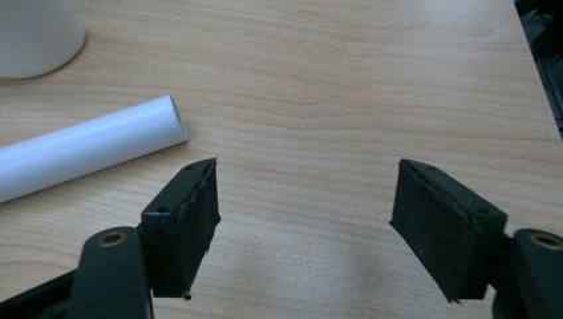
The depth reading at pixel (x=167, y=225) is 6.5 centimetres.
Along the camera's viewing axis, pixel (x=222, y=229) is 13.4 centimetres out.
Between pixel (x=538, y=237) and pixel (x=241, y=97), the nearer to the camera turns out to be pixel (x=538, y=237).
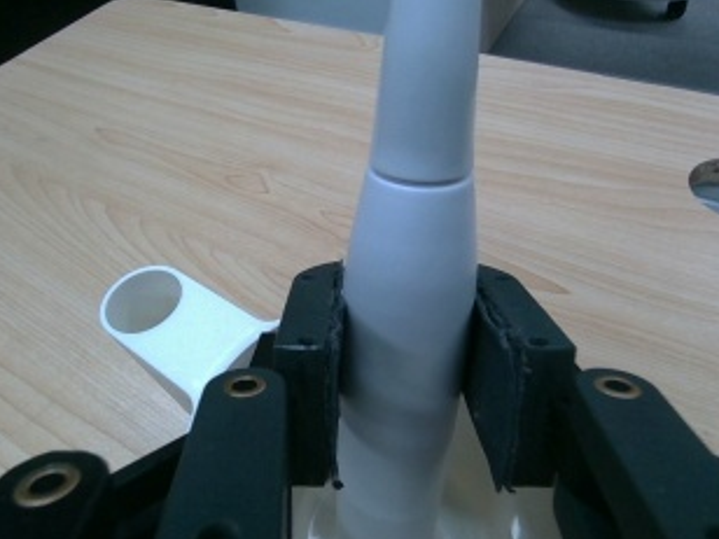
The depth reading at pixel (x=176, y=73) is 39.1 centimetres.
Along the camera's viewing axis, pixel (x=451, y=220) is 7.9 centimetres out.
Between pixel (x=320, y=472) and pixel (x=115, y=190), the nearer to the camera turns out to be pixel (x=320, y=472).
